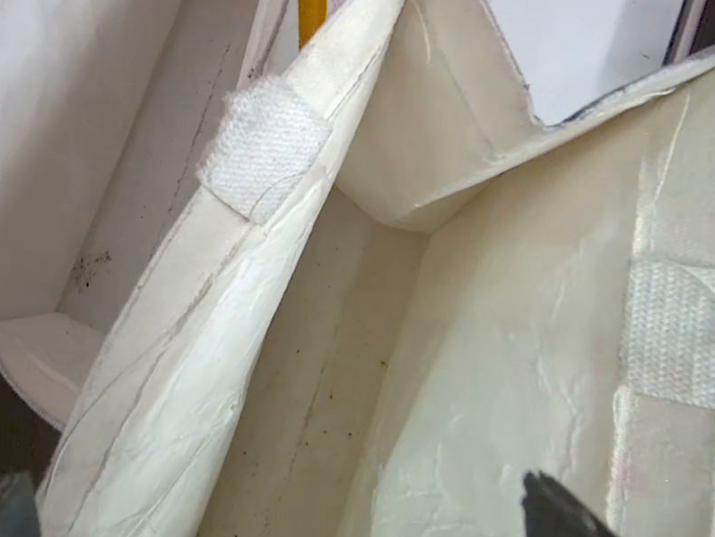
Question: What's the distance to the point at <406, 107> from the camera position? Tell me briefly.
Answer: Along the camera's viewing axis, the point at <406, 107> is 25 centimeters out.

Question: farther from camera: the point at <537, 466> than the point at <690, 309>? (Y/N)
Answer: Y.

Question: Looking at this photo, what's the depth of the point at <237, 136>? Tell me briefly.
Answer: In camera coordinates, the point at <237, 136> has a depth of 17 centimeters.

